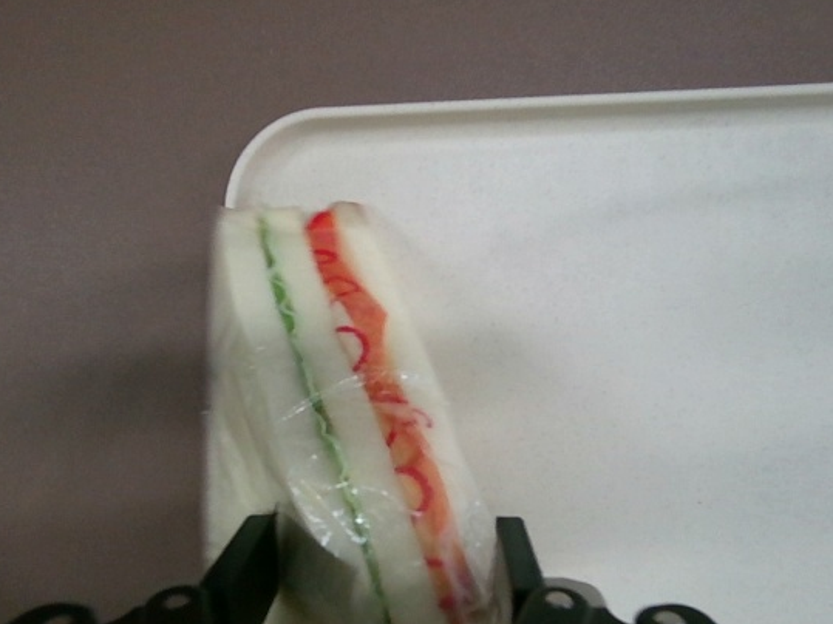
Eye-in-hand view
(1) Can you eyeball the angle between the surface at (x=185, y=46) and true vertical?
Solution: 90°.
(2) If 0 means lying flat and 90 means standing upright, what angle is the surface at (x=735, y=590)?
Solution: 1°.
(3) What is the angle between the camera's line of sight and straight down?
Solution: 4°.
